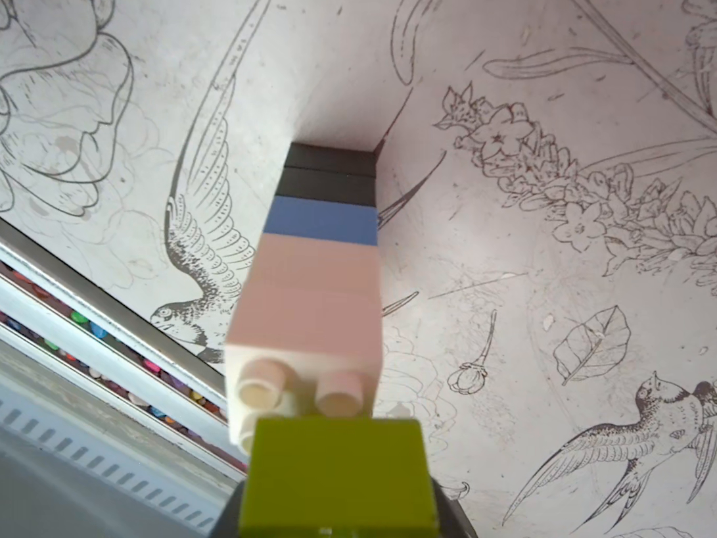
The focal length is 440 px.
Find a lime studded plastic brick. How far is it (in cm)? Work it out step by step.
Location: (340, 523)
Edges: (239, 528), (437, 533)
Size in pixels = √((437 - 239)² + (533 - 528)²) = 198 px
Actual size ≈ 2.8 cm
Distance = focal length × actual size / size in pixels = 440 × 2.8 / 198 = 6.2 cm
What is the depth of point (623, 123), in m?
0.154
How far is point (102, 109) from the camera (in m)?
0.162
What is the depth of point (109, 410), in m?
0.252
